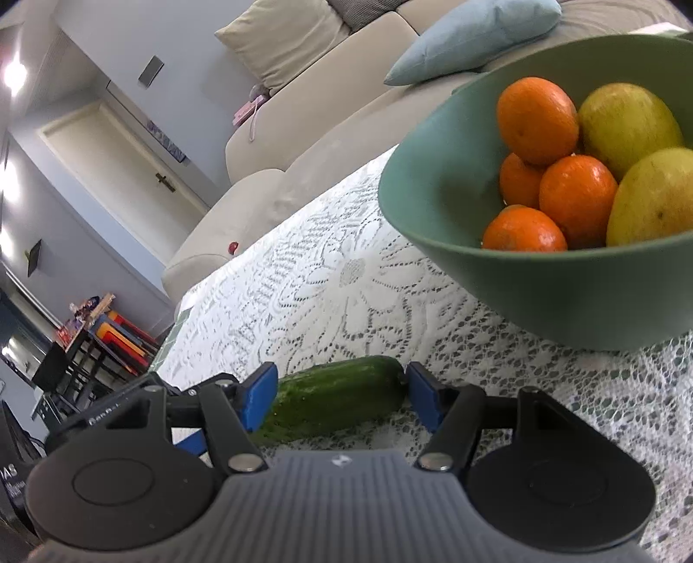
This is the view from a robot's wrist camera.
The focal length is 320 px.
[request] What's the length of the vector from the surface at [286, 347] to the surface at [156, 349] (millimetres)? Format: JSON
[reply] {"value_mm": 2763}
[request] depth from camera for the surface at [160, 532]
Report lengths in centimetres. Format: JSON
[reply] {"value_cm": 3.4}
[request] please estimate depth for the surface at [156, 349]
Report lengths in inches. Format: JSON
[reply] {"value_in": 98.3}
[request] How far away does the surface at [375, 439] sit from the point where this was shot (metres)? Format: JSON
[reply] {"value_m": 0.148}
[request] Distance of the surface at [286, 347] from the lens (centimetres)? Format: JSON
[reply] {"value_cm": 27.9}
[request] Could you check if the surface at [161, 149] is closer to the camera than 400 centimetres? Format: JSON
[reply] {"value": true}
